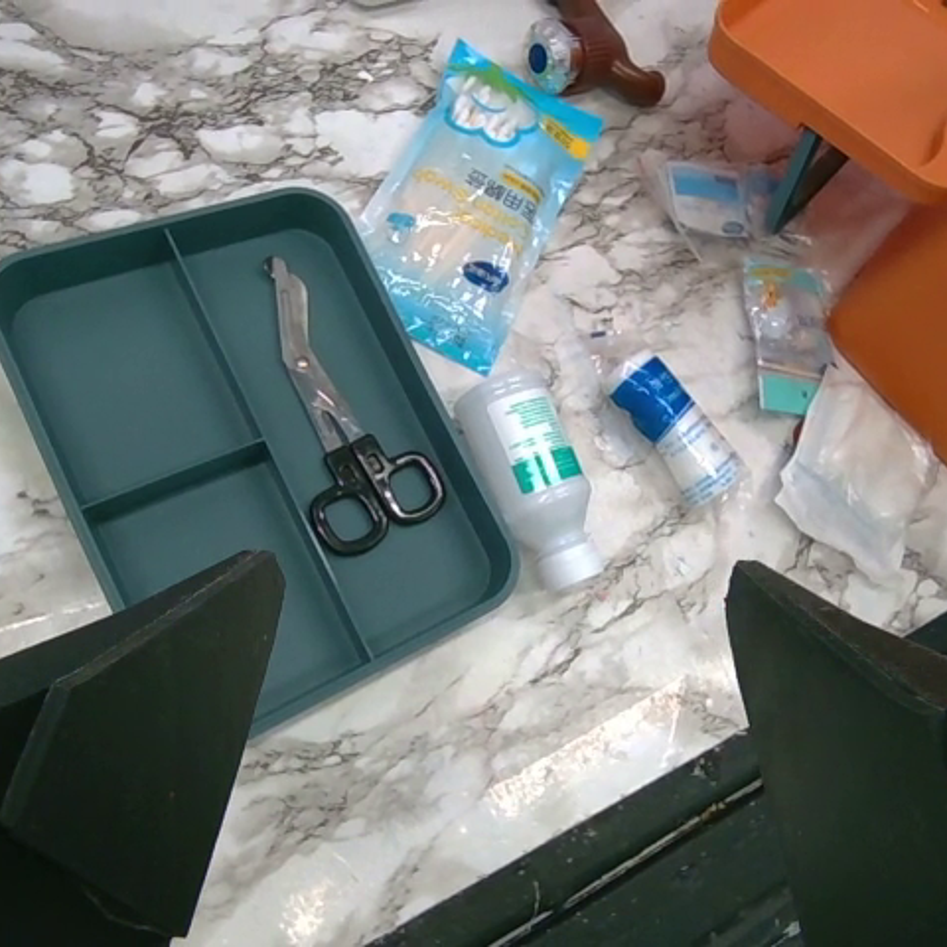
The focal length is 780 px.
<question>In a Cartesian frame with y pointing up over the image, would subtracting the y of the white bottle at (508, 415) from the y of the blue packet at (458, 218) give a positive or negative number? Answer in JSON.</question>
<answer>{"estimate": "positive"}</answer>
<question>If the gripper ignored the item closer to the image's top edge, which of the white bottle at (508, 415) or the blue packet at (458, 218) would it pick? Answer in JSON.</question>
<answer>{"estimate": "the white bottle"}</answer>
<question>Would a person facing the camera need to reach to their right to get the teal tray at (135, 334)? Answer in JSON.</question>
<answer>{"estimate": "yes"}</answer>
